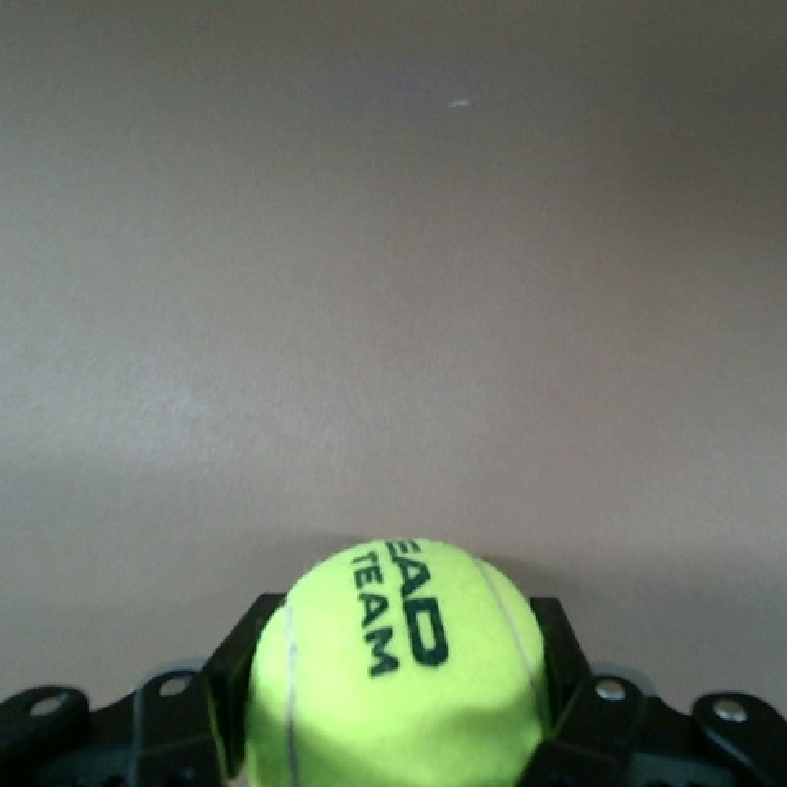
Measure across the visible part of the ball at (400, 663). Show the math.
True size: about 5.5 cm
Opposite edges: (253, 663), (543, 663)
Apparent size = 543 - 253 = 290 px
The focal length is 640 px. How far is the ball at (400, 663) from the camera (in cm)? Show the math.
Depth = focal length * true size / apparent size = 640 * 5.5 / 290 = 12.1 cm
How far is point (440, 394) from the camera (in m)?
0.179
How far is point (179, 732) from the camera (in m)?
0.101
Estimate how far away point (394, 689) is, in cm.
10.9
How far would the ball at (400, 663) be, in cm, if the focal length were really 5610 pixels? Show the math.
Depth = focal length * true size / apparent size = 5610 * 5.5 / 290 = 106.4 cm
